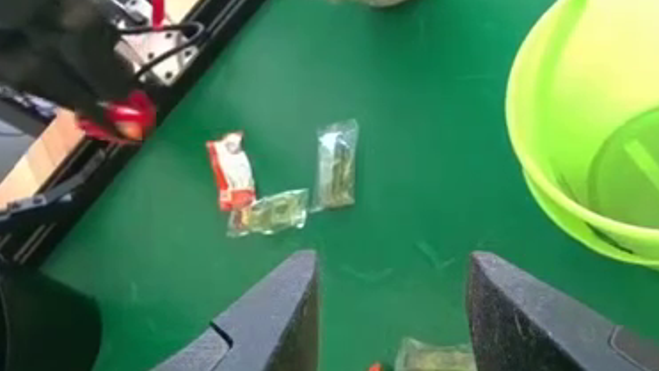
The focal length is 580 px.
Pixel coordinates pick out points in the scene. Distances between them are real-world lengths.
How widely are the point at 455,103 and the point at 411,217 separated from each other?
9.4cm

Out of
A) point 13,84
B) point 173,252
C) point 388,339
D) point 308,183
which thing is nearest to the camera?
point 13,84

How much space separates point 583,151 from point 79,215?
51.9cm

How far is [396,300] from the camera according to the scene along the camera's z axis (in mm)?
397

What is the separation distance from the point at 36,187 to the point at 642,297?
2.159 feet

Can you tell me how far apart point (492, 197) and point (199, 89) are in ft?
1.168

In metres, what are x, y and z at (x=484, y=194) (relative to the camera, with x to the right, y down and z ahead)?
(0.106, 0.006, 0.394)

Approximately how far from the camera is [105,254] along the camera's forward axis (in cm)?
59.2

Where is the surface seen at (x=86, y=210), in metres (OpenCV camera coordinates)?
(-0.265, 0.027, 0.640)

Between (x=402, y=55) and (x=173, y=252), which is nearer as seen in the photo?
(x=402, y=55)

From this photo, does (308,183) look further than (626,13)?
Yes

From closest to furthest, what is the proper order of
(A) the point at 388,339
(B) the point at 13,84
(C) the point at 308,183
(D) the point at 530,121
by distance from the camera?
(D) the point at 530,121 → (B) the point at 13,84 → (A) the point at 388,339 → (C) the point at 308,183

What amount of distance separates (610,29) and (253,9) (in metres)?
0.412

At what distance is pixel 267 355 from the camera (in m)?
0.068

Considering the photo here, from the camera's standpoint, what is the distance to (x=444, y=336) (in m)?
0.369

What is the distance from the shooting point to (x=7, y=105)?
5.200ft

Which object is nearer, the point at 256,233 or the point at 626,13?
the point at 626,13

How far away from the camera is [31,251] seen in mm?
636

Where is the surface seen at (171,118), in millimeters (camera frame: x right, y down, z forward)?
(-168, -72, 624)

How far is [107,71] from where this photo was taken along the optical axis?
0.375 m

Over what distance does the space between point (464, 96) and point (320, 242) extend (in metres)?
0.157

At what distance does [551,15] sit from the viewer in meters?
0.286

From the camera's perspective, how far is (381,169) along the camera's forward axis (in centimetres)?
44.9
